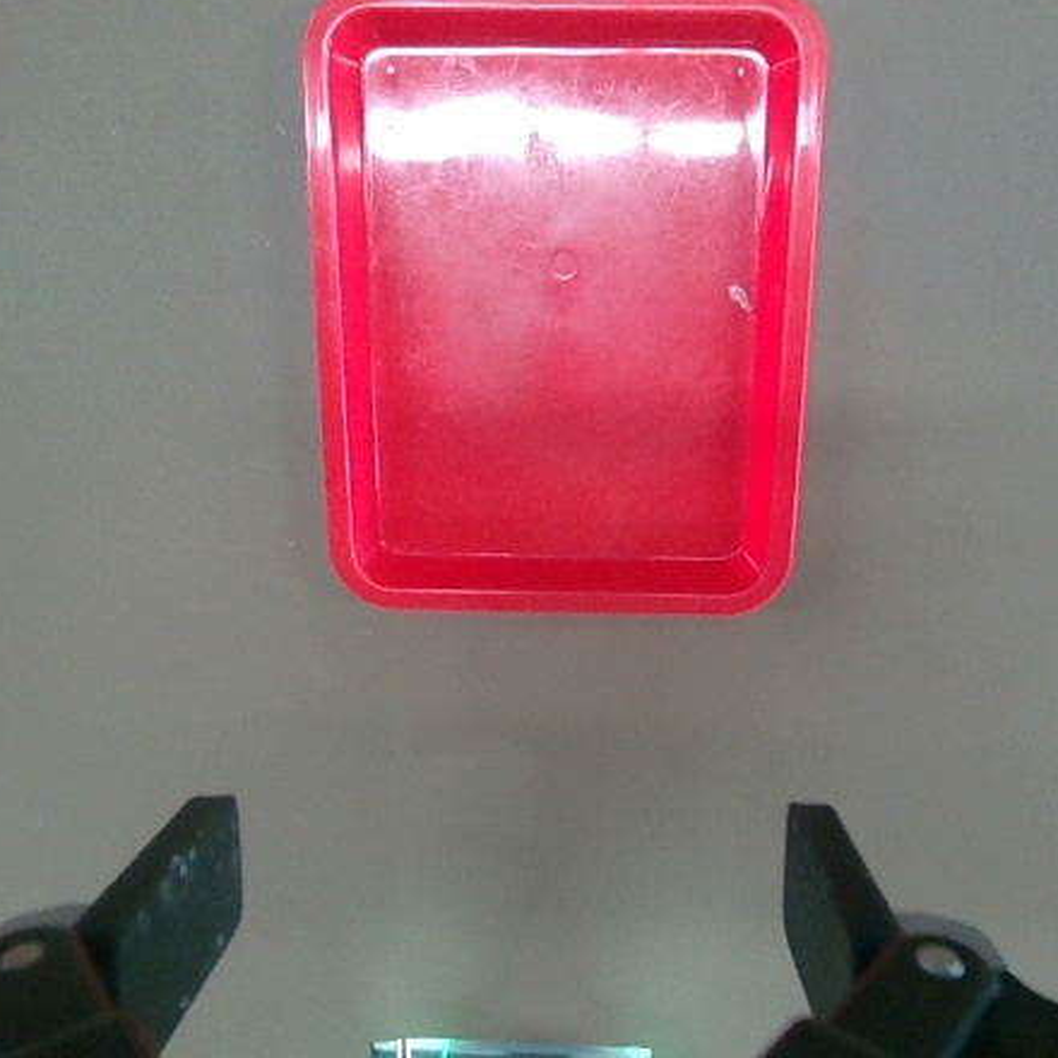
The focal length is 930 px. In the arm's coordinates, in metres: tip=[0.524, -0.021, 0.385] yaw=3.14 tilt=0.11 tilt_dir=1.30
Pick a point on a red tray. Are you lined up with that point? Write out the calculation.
Red tray: pixel (563, 174)
Where the gripper would land: (577, 439)
Gap right in the image: about -0.004 m
Gap up in the image: about 0.147 m
Image right, in the arm's axes = (cos(yaw), sin(yaw)) = (cos(3.14), sin(3.14)) = (-1.000, 0.002)
Image up, in the arm's axes = (-sin(yaw), cos(yaw)) = (-0.002, -1.000)
Move = gap right * image right + gap up * image up = -0.004 * (-1.000, 0.002) + 0.147 * (-0.002, -1.000) = (0.004, -0.147) m
Goal = tip + move = (0.524, -0.021) + (0.004, -0.147) = (0.528, -0.168) m
Length of the move = sqrt(0.004^2 + (-0.147)^2) = 0.147 m
Lined up (within 0.02 m)? 0.147 >= 0.02, so no
